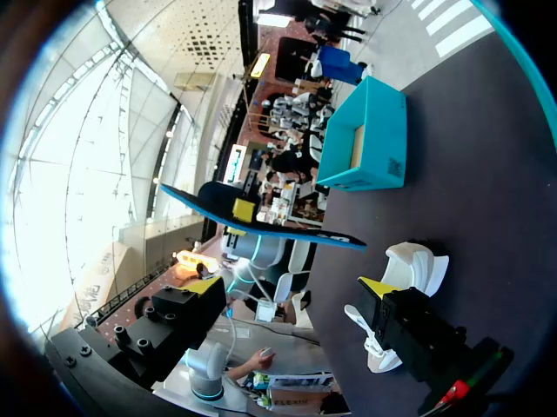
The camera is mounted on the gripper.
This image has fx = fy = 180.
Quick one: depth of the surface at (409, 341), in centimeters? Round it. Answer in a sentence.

Looking through the camera, the surface at (409, 341) is about 5 cm away.

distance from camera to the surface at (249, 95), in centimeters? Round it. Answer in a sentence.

The distance between the lens and the surface at (249, 95) is 645 cm.

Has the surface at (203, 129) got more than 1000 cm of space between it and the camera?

No

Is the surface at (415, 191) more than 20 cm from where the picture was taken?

Yes

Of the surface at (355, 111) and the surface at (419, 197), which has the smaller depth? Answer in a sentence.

Of the surface at (355, 111) and the surface at (419, 197), the lower depth value goes to the surface at (419, 197).

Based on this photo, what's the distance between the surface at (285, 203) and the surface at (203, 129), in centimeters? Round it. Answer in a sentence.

The surface at (203, 129) lies at a distance from the surface at (285, 203) of about 525 cm.

